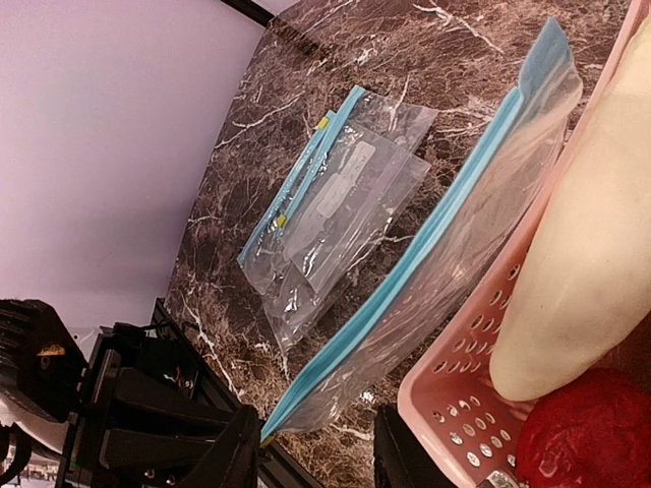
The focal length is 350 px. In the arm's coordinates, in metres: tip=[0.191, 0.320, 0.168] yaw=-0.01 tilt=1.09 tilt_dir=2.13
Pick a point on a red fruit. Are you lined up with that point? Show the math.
Red fruit: pixel (586, 432)
Where the gripper would land if lowered vertically: (478, 392)
Offset right in the image ≈ 0.066 m
Offset up in the image ≈ -0.019 m
Image right, in the arm's axes = (cos(yaw), sin(yaw)) = (cos(-0.01), sin(-0.01)) = (1.000, -0.010)
Image up, in the arm's axes = (-sin(yaw), cos(yaw)) = (0.010, 1.000)
Move = offset right · image right + offset up · image up = 0.066 · (1.000, -0.010) + (-0.019) · (0.010, 1.000) = (0.066, -0.020) m
Goal = tip + move = (0.191, 0.320) + (0.066, -0.020) = (0.257, 0.300) m
Distance to move = √(0.066² + (-0.020)²) = 0.069 m
Lined up (within 0.02 m)? 0.069 ≥ 0.02, so no
